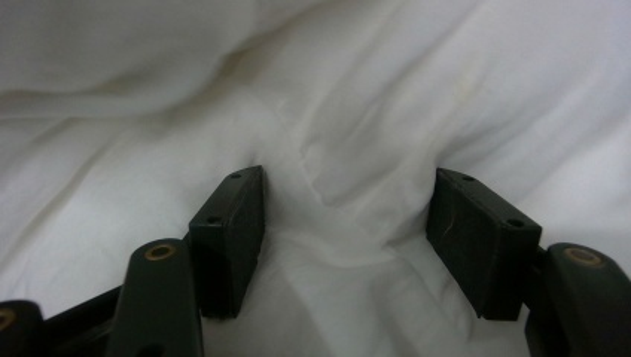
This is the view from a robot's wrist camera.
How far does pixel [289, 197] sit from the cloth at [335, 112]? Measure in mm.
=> 34 mm.
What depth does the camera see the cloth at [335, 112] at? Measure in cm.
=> 11.0 cm.
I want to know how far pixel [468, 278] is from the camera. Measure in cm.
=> 8.3 cm.
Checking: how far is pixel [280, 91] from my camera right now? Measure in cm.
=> 12.2 cm.
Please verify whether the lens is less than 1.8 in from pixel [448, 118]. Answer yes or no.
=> No.
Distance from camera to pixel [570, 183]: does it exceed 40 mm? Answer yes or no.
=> Yes.
